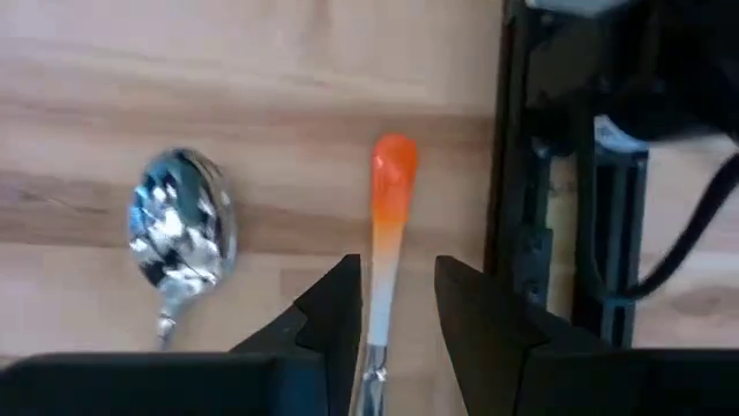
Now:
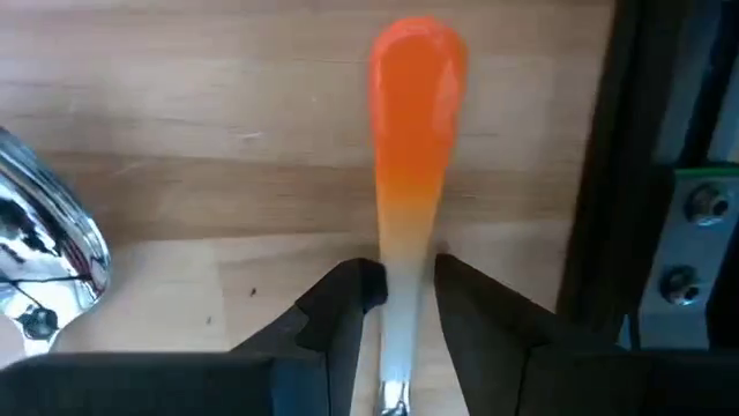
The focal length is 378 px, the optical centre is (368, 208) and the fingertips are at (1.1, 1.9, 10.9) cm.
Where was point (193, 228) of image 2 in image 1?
[272, 247]
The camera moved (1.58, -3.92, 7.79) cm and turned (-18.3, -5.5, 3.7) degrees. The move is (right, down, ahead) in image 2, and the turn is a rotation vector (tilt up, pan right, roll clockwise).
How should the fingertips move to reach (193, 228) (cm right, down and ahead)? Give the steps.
Same point in image 1: (272, 247)
Lens distortion: small
With the camera's turn undone = (272, 247) rotated by (18.3, 5.5, -3.7) degrees = (308, 130)
Parallax in x = 308 − 193 = 115 px
Pixels from centre = 308 − 368 = -60 px
Depth = (focal length × move right − pixels from centre × move ahead) / parallax = (378 × 1.58 − (-60) × 7.79) / 115 = (597.24 − (-467.4)) / 115 = 1064.64 / 115 = 9.3 cm
Right of the camera = (x − centre x) × depth / focal length = (193 − 368) × 9.3 / 378 = -4.3 cm
Down from the camera = (y − centre y) × depth / focal length = (228 − 208) × 9.3 / 378 = 0.5 cm
From the fingertips = (right, down, depth) − fingertips = (-4.3, 0.5, 9.3) − (1.1, 1.9, 10.9) = (-5.4, -1.4, -1.6) cm
Between the fingers? no
